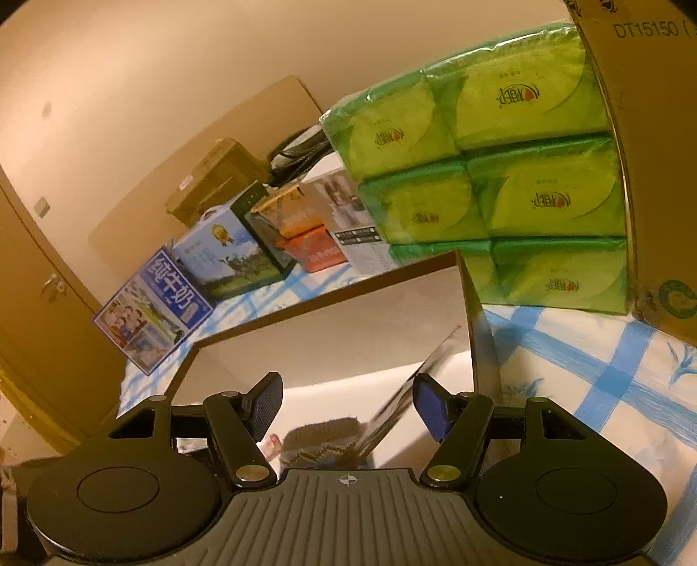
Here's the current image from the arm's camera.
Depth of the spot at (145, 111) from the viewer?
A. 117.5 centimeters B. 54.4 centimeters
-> A.
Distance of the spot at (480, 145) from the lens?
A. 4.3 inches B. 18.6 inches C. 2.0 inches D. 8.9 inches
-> D.
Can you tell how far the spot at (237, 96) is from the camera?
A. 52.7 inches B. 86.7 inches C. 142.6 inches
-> A.
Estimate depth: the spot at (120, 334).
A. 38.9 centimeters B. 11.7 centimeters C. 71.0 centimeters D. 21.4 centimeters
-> C.
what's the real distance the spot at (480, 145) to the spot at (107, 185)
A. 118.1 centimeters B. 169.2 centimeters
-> B.
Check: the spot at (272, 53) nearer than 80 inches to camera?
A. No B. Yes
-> B.
